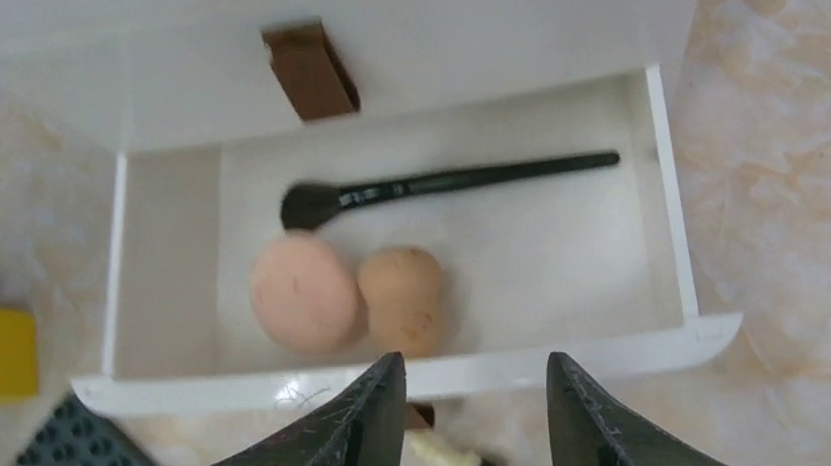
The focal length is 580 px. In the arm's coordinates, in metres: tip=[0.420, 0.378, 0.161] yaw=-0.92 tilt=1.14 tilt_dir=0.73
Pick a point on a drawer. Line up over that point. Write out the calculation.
Drawer: at (559, 248)
Where the gripper would land: (507, 386)
Error right in the image ~ 0.018 m
Error up in the image ~ 0.073 m
Image right, in the arm's axes = (cos(yaw), sin(yaw)) = (cos(-0.92), sin(-0.92)) = (0.606, -0.796)
Image up, in the arm's axes = (-sin(yaw), cos(yaw)) = (0.796, 0.606)
Move = error right * image right + error up * image up = 0.018 * (0.606, -0.796) + 0.073 * (0.796, 0.606) = (0.069, 0.030) m
Target = tip + move = (0.420, 0.378) + (0.069, 0.030) = (0.489, 0.408) m
Distance to move = sqrt(0.069**2 + 0.030**2) = 0.075 m
Lined up before the move (within 0.02 m)? 0.075 >= 0.02, so no
